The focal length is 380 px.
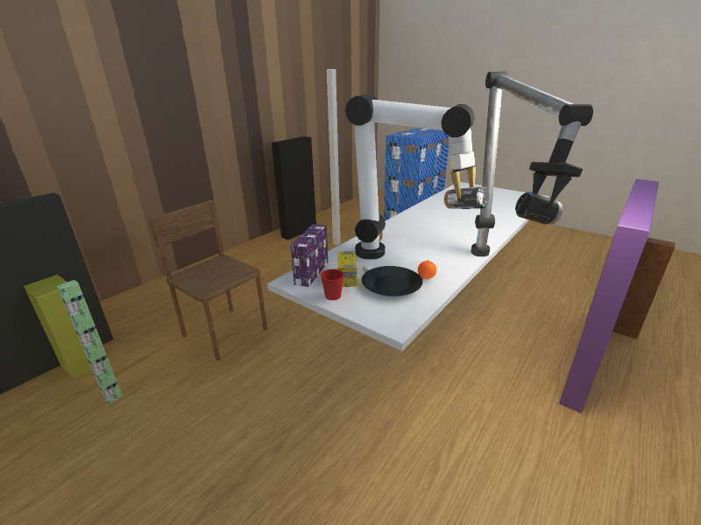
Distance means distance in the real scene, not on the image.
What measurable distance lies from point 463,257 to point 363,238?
0.428 meters

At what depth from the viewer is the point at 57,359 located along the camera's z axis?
7.570 ft

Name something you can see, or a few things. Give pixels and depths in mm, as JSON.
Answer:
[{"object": "plate", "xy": [392, 281], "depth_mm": 1404}, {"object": "jar", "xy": [467, 199], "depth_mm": 1327}, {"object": "box", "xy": [309, 255], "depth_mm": 1351}]

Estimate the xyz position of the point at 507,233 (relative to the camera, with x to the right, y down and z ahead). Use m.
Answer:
(0.746, -0.139, 1.804)

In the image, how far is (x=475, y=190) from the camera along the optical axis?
4.297ft

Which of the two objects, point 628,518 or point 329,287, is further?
point 628,518

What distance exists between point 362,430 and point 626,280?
1.371 metres

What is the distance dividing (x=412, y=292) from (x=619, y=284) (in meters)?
0.997

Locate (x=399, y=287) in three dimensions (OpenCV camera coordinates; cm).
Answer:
(17.5, 9.0, 136.5)

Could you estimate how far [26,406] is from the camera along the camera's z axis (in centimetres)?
205.0

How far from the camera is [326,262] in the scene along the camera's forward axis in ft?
5.033

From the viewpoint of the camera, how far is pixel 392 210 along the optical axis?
2901 millimetres

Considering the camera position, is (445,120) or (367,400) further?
(367,400)

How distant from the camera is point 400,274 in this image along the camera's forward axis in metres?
1.442

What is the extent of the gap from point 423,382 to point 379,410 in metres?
0.328

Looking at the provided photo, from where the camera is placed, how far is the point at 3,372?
210.7 cm

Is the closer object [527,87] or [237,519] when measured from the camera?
[527,87]

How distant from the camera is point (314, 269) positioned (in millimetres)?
1411
